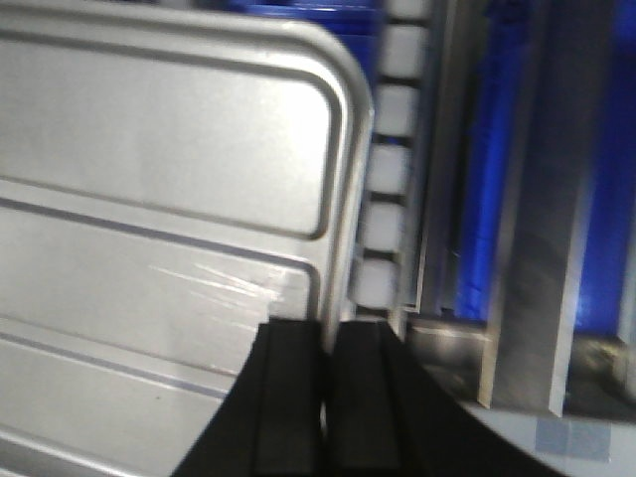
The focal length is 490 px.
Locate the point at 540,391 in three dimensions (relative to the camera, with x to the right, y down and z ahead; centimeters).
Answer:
(11.7, 8.9, 26.1)

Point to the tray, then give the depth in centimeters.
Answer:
(168, 178), 13.0 centimeters

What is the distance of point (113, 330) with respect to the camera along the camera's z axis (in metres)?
0.140

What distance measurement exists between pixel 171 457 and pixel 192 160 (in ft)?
0.284

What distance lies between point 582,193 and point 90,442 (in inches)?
9.65

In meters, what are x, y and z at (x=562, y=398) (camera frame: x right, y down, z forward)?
(0.131, 0.095, 0.265)

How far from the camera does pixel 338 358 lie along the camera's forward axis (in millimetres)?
97

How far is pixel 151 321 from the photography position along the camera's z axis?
138 millimetres

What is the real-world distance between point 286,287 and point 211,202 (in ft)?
0.099

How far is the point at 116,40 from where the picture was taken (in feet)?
0.410

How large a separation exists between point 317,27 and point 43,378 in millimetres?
128

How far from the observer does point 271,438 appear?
7.3cm

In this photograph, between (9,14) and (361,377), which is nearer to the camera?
(361,377)

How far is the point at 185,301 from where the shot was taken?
135 mm

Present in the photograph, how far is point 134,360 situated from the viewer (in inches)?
5.53

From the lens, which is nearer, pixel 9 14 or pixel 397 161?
pixel 9 14

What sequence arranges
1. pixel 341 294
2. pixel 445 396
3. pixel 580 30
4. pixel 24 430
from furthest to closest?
1. pixel 580 30
2. pixel 24 430
3. pixel 341 294
4. pixel 445 396

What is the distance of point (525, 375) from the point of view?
26.2 centimetres
